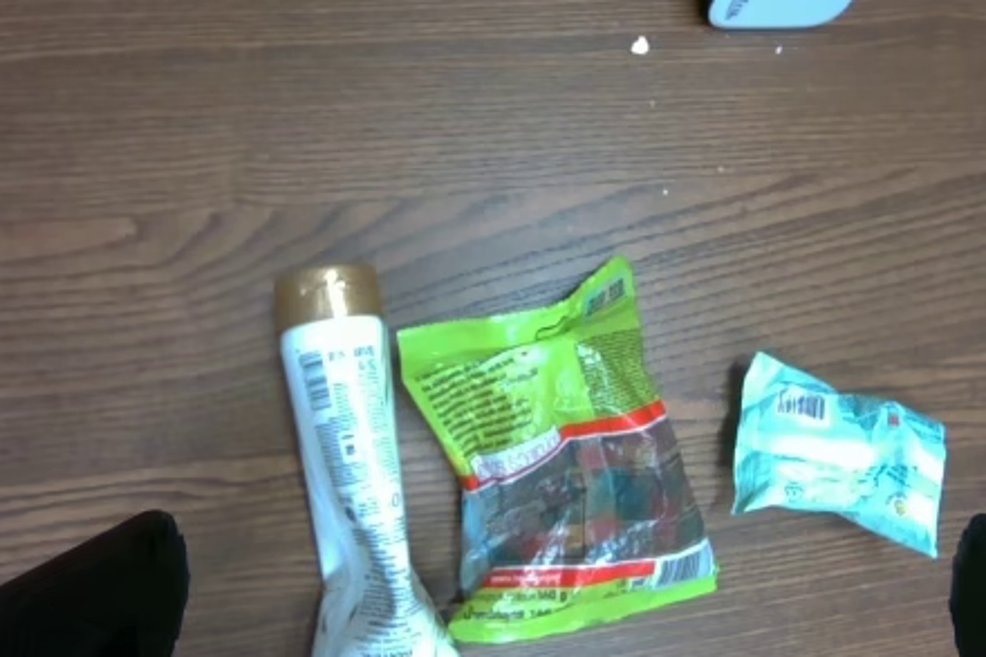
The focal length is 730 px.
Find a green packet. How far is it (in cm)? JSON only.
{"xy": [588, 552], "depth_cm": 34.4}
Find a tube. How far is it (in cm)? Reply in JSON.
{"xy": [384, 651], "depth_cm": 30.0}
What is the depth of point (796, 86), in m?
0.45
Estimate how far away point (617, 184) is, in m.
0.41
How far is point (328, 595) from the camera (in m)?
0.33
